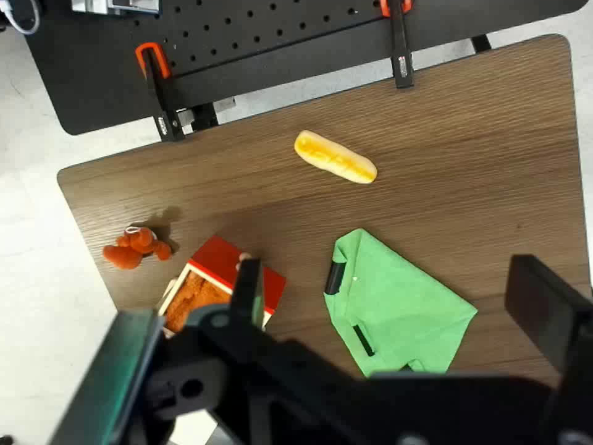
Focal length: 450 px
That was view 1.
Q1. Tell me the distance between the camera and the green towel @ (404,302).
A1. ~0.563 meters

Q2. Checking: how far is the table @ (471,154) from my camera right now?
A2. ~0.497 meters

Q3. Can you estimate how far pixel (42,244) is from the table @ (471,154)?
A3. ~1.637 meters

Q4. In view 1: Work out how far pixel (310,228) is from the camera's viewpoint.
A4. ~0.572 meters

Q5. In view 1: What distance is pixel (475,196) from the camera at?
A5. ~0.512 meters

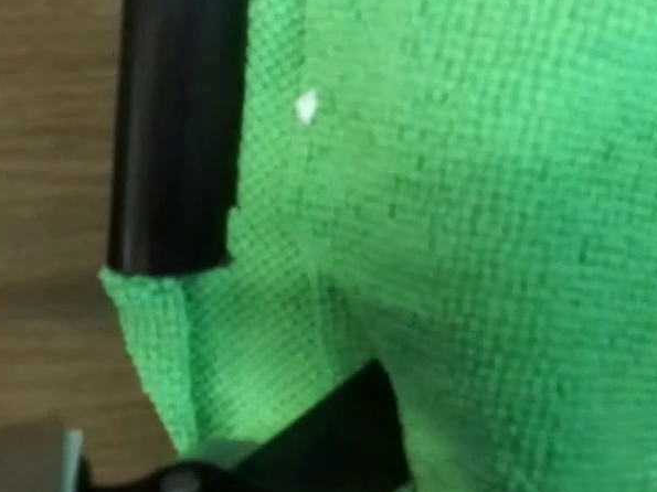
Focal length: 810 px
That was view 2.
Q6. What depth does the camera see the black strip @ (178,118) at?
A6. ~0.130 meters

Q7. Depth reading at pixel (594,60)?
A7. ~0.118 meters

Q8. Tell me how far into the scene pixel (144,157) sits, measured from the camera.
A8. ~0.132 meters

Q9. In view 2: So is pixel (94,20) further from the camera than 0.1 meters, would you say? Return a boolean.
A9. true

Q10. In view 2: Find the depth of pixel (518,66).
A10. ~0.119 meters

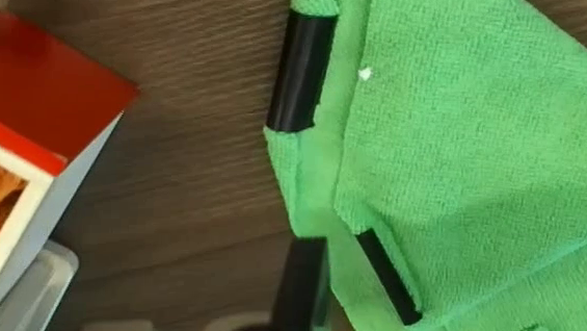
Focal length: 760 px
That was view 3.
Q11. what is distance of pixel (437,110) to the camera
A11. ~0.293 meters

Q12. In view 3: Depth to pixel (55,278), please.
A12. ~0.356 meters

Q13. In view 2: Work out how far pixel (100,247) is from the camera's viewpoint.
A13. ~0.147 meters

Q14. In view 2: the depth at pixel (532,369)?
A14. ~0.128 meters

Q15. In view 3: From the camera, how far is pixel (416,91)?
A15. ~0.292 meters

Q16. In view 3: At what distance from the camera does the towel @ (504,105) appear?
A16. ~0.287 meters

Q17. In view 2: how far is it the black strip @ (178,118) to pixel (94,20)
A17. ~0.024 meters

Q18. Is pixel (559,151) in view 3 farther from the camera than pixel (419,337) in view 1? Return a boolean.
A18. false

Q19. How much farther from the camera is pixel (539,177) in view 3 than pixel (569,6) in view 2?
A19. 0.177 meters

